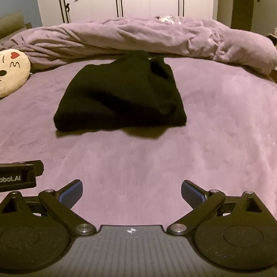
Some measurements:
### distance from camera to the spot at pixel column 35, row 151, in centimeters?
~30.7 cm.

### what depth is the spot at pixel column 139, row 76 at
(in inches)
~13.9 in.

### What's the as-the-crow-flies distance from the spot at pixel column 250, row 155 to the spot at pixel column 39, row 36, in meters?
~1.060 m.

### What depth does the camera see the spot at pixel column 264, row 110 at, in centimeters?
~37.0 cm.

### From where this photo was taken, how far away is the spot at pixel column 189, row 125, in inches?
~13.3 in.

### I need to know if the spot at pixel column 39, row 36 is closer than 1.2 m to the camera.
Yes.

